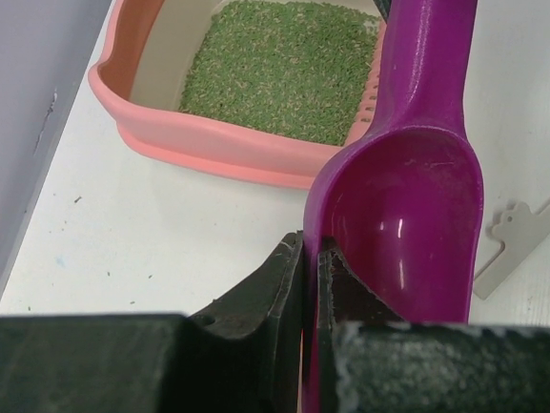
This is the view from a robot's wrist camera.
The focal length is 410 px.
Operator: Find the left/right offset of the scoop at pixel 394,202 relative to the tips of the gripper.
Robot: right 2.9 cm
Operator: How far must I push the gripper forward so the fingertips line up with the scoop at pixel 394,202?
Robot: 1.3 cm
